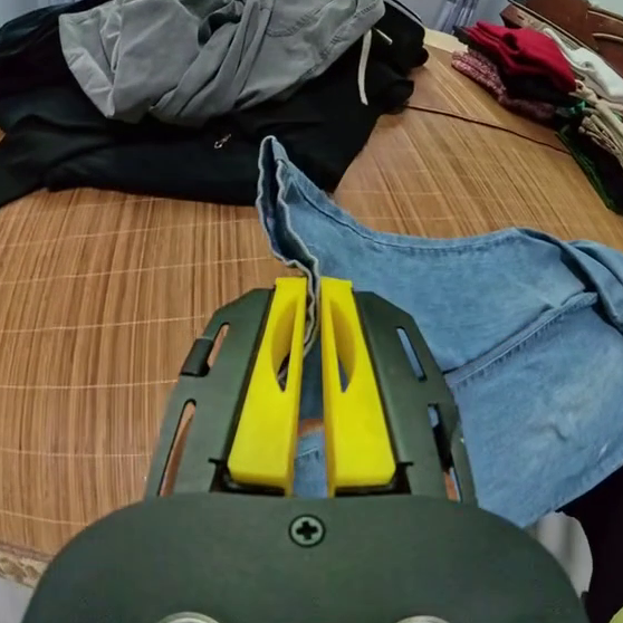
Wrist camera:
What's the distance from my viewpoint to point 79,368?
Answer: Close to 24.9 centimetres.
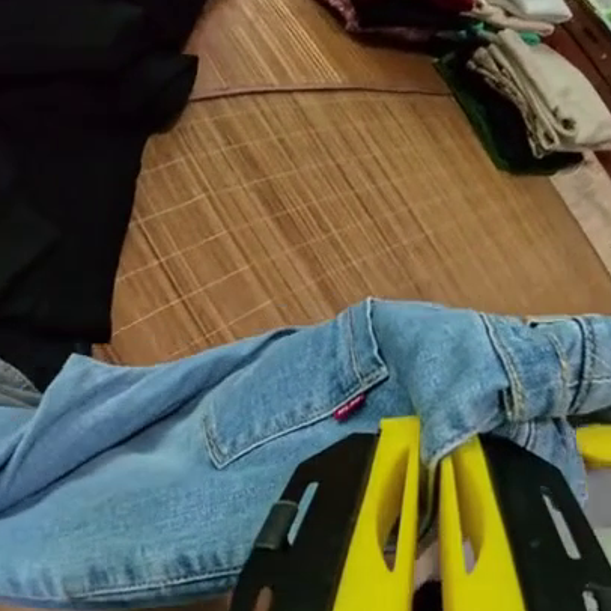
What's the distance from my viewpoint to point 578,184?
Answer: Close to 95.9 centimetres.
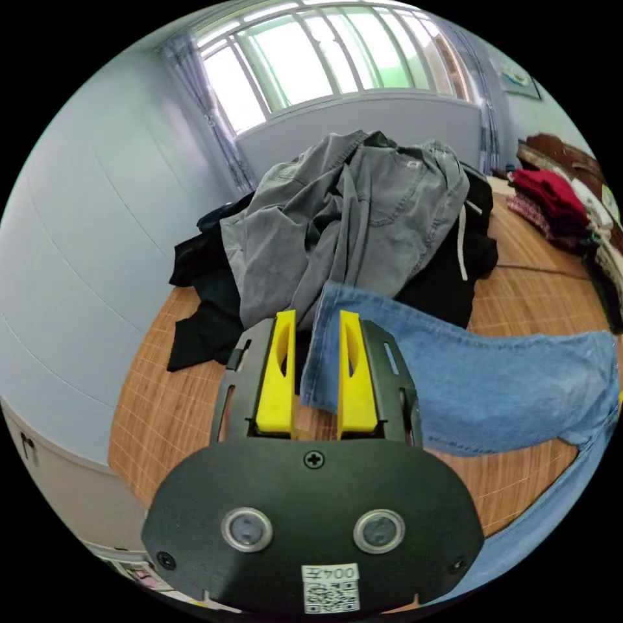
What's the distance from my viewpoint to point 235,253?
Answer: Close to 42.8 centimetres.
